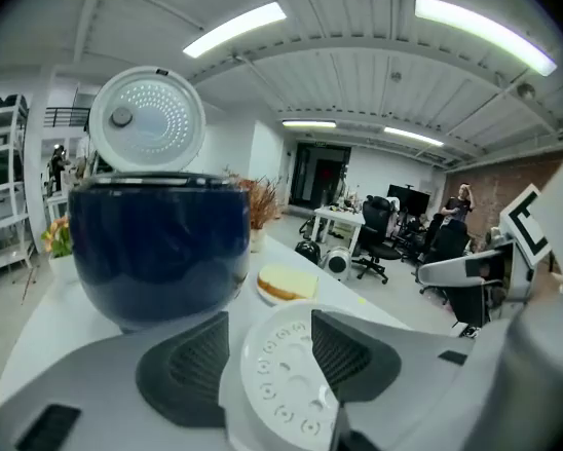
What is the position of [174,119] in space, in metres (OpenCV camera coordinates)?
(-0.250, -0.259, 0.286)

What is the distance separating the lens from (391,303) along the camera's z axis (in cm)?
150.0

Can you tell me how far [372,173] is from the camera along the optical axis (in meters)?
4.312

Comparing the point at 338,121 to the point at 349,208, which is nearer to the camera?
the point at 349,208

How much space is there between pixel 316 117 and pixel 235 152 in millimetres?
2032

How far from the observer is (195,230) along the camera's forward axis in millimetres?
136

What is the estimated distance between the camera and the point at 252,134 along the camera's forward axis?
10.332 feet

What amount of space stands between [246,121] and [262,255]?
3684 millimetres

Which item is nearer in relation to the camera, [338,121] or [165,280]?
[165,280]

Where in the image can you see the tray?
[289,388]

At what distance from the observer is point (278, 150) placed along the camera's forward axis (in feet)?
13.768

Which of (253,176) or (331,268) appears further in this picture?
(253,176)

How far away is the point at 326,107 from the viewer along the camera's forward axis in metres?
2.924

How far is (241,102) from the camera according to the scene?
3062 millimetres

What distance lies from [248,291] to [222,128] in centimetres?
423.1

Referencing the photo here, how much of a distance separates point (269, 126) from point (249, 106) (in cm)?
71.1

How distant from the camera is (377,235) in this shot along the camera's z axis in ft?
6.887

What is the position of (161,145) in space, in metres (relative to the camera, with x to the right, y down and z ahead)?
(-0.270, -0.191, 0.281)
